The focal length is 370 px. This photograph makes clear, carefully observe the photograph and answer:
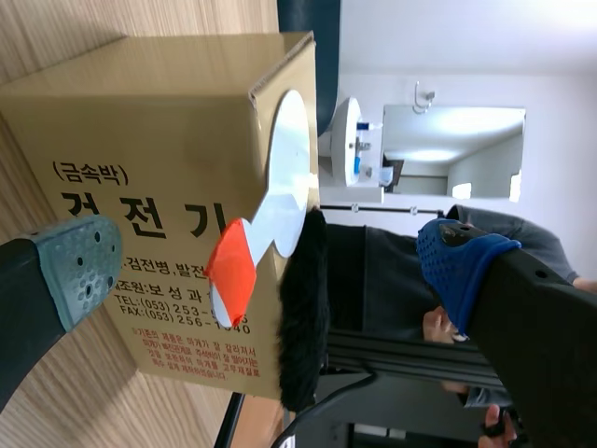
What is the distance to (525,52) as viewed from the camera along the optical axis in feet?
6.94

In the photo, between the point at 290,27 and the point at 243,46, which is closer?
the point at 243,46

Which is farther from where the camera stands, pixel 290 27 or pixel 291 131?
pixel 290 27

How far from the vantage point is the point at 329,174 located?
7.895ft

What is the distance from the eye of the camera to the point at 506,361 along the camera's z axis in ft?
0.27

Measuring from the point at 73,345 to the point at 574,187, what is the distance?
2.87 metres

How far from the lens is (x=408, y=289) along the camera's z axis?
3.084 ft

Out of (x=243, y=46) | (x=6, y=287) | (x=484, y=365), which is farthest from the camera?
(x=484, y=365)

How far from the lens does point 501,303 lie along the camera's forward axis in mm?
83

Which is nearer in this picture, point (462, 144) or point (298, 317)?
point (298, 317)

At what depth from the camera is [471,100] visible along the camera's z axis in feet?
8.04

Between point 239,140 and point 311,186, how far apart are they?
3.42 inches

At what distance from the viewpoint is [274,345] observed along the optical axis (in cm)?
17.8

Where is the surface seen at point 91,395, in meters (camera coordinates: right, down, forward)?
(-0.116, 0.095, 0.197)

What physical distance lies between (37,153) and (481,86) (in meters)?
2.78

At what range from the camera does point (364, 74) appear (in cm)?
260.5

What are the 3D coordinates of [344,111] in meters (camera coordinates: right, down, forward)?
(0.250, -0.680, 2.248)

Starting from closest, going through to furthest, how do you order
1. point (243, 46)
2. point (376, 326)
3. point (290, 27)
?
point (243, 46)
point (290, 27)
point (376, 326)

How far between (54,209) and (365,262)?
34.02 inches

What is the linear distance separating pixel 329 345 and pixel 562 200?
2268 millimetres

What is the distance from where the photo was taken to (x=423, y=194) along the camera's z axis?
268.2cm

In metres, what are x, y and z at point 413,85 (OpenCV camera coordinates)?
(0.763, -0.950, 2.527)
